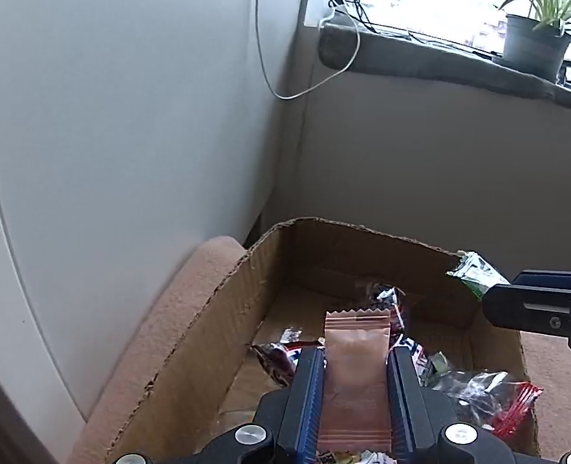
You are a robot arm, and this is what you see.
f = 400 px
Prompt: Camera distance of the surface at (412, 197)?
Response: 73.8 centimeters.

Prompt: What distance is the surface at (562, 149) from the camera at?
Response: 61.9 centimeters.

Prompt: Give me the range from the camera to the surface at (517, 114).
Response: 61.6 centimeters.

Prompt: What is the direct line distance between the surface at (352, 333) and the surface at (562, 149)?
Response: 73.2 centimeters.

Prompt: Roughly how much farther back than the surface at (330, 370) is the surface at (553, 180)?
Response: 53.5 centimeters.

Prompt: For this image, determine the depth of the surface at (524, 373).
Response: 17.4 centimeters.

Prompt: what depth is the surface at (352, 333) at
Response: 12.6 centimeters.

